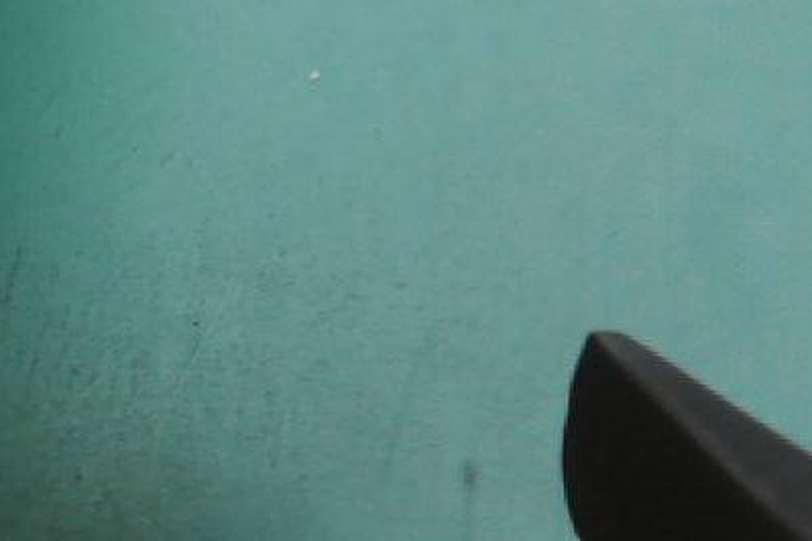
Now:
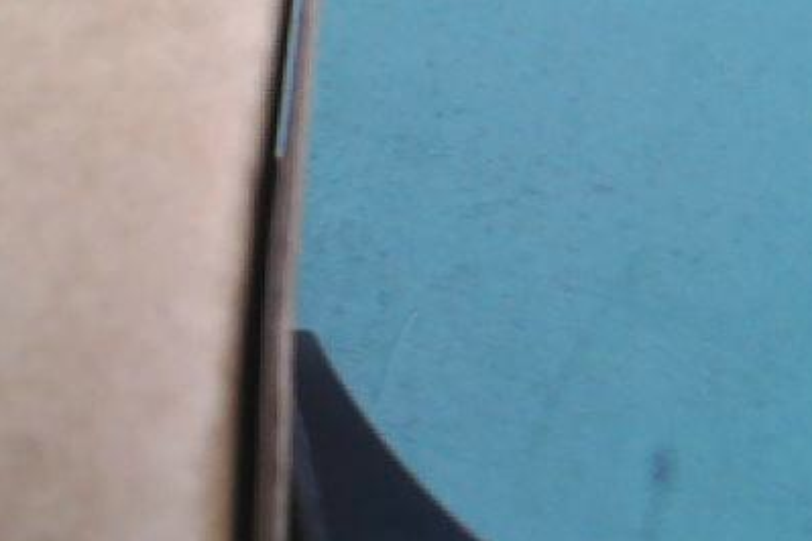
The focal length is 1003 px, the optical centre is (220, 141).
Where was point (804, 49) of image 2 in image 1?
[528, 145]
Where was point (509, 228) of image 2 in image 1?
[345, 327]
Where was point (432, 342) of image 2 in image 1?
[305, 422]
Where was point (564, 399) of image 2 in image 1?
[398, 441]
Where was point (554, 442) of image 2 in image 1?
[395, 473]
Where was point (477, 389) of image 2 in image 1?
[339, 448]
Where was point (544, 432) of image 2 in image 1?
[388, 467]
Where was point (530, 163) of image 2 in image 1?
[351, 276]
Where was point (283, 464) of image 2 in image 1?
on the gripper
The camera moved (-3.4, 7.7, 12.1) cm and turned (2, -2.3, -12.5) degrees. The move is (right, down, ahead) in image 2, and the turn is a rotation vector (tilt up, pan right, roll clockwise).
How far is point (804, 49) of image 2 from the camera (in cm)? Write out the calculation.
Match in image 1: (528, 145)
Lens distortion: small
With the camera's turn undone = (528, 145) rotated by (-2, 2.3, 12.5) degrees = (561, 252)
Disparity in x = 561 - 804 = -243 px
Pixels from centre = 561 - 220 = 341 px
Depth = (focal length × move right - pixels from centre × move ahead) / disparity = (1003 × (-3.4) - 341 × 12.1) / (-243) = (-3410.2 - 4126.1) / (-243) = -7536.3 / (-243) = 31.0 cm
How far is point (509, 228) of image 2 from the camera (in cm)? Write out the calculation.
Match in image 1: (345, 327)
Lens distortion: small
With the camera's turn undone = (345, 327) rotated by (-2, 2.3, 12.5) degrees = (339, 392)
Disparity in x = 339 - 509 = -170 px
Pixels from centre = 339 - 220 = 119 px
Depth = (focal length × move right - pixels from centre × move ahead) / disparity = (1003 × (-3.4) - 119 × 12.1) / (-170) = (-3410.2 - 1439.9) / (-170) = -4850.1 / (-170) = 28.5 cm
